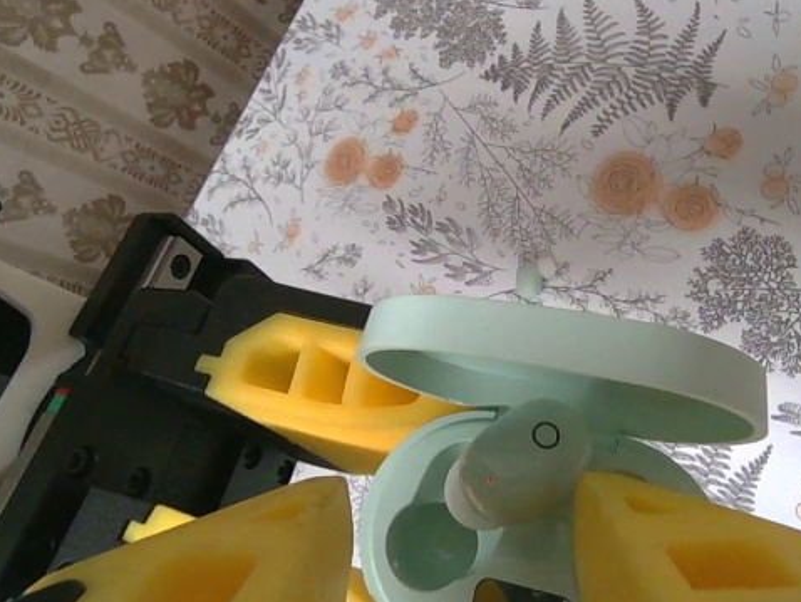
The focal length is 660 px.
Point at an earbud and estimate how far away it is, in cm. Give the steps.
Location: (521, 465)
Opposite edges: (464, 524), (575, 413)
Span in pixels = sqrt((575 - 464)**2 + (524 - 413)**2) = 157 px
Physical span ~ 2.5 cm
Depth = focal length * physical span / span in pixels = 660 * 2.5 / 157 = 10.5 cm
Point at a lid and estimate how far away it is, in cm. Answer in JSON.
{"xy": [640, 379], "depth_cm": 7.6}
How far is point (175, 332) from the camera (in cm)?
13.3
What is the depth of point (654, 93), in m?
0.39
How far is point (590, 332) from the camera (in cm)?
8.0
